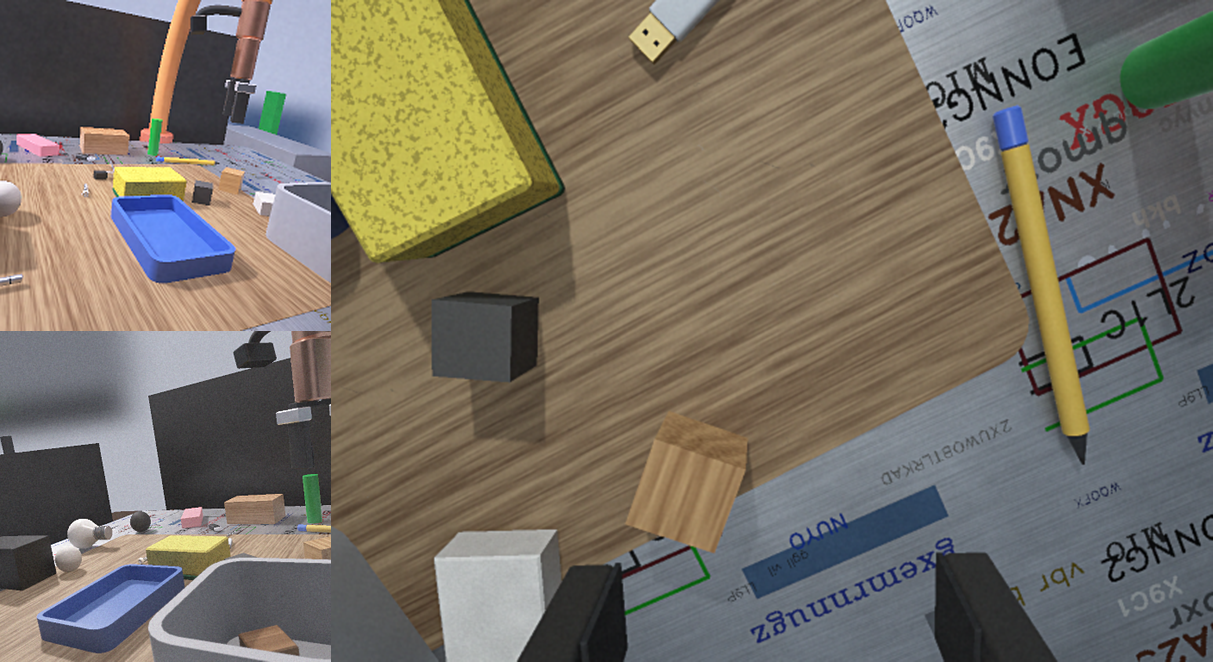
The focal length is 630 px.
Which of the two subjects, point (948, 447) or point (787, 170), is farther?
point (948, 447)

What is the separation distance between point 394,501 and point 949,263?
9.65 inches

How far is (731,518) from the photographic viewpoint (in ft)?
0.861

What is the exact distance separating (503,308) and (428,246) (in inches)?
1.30

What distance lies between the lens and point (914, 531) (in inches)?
10.43

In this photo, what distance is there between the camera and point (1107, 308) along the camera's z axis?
25.0 cm

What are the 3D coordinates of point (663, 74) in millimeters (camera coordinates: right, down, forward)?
(-40, -95, 232)

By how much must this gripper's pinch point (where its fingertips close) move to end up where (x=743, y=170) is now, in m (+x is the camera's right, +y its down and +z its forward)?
(-0.012, -0.120, 0.100)

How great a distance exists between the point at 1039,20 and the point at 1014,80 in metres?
0.023

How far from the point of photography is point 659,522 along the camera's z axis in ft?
0.739

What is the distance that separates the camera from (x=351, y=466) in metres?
0.255

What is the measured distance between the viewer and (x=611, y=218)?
24.0cm

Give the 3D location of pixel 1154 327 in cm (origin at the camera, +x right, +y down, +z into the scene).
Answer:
(15.4, -0.1, 25.2)

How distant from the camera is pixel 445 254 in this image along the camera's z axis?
0.793ft

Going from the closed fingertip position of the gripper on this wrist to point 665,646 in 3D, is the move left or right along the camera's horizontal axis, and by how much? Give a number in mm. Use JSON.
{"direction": "left", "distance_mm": 48}

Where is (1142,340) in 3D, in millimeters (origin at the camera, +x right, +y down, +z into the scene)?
(150, 4, 253)

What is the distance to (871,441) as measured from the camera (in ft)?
0.846

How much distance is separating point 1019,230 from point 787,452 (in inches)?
4.97

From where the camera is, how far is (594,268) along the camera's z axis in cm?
24.3

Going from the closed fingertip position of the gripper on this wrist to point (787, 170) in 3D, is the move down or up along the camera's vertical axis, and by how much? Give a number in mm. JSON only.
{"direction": "up", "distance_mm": 121}

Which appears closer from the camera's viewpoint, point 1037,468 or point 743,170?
point 743,170

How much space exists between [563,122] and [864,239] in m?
0.122

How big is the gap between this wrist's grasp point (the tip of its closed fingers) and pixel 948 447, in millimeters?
140

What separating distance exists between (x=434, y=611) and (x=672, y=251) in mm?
185
